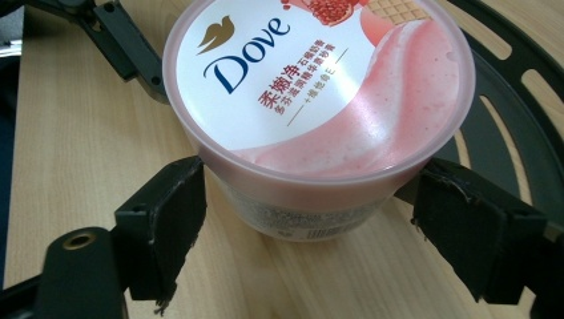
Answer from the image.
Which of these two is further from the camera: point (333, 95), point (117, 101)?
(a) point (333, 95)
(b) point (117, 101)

(b) point (117, 101)

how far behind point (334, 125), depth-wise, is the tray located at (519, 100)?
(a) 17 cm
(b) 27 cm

(a) 17 cm

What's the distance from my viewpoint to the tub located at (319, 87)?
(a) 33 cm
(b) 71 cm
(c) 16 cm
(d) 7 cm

(d) 7 cm

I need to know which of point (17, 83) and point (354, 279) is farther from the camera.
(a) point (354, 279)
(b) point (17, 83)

(b) point (17, 83)

